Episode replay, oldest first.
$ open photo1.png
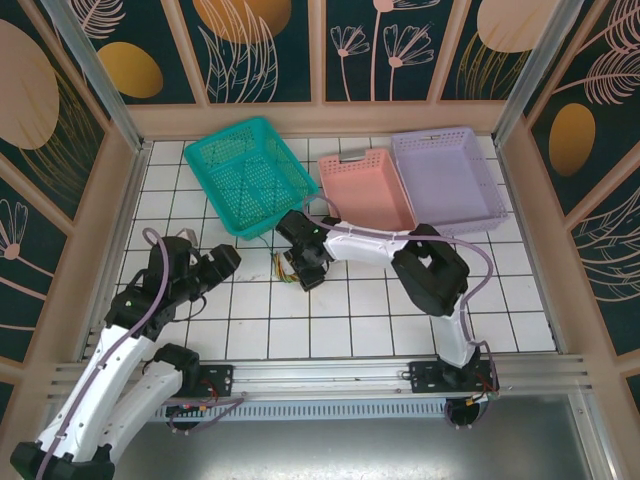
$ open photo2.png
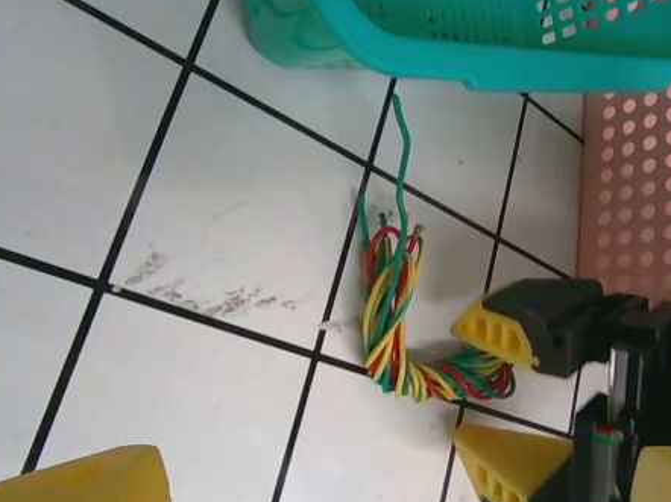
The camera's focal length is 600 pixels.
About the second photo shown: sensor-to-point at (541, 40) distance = 36cm
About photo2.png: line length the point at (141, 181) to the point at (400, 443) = 18cm
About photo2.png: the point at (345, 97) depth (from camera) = 30cm
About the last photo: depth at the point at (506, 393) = 34cm
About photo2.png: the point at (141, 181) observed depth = 25cm
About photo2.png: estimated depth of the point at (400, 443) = 31cm
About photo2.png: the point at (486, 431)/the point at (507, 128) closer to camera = the point at (486, 431)
